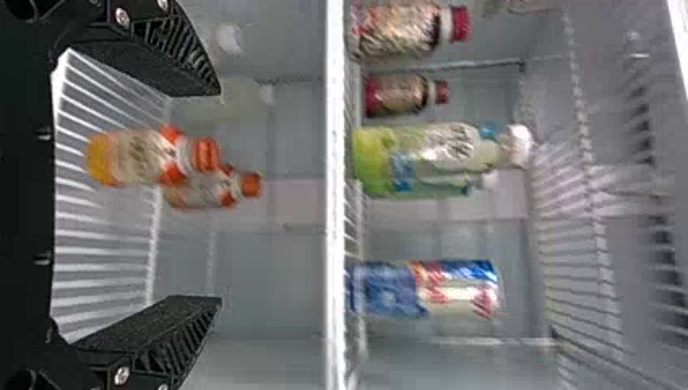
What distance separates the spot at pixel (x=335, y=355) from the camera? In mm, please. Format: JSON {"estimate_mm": 267}
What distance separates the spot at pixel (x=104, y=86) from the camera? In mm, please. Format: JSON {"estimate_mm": 420}
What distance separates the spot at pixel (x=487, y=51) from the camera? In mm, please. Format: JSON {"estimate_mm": 582}
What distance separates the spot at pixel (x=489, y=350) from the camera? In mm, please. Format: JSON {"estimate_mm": 492}
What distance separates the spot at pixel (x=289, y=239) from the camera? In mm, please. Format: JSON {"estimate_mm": 648}
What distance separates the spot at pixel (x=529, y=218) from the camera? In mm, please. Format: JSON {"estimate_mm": 581}
